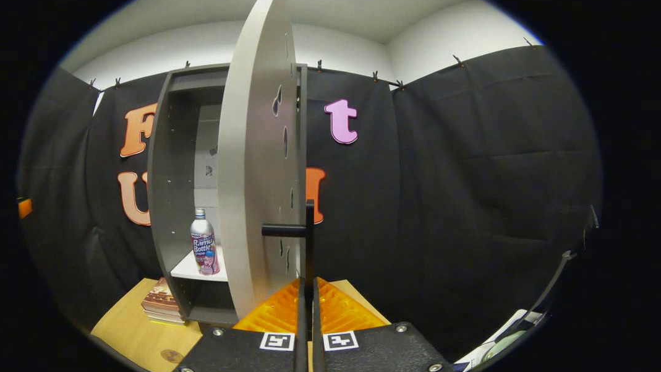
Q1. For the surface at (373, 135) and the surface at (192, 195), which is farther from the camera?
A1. surface at (373, 135)

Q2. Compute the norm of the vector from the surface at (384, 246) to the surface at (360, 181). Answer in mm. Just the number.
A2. 149

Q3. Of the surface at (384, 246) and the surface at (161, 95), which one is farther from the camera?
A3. surface at (384, 246)

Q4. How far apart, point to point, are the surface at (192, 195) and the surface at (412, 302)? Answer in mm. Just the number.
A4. 422

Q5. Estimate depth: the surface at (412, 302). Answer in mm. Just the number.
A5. 302

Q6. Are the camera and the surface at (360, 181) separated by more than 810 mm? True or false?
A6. False

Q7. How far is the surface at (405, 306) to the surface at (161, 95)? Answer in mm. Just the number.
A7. 517

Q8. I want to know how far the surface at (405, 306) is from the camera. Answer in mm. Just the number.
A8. 314

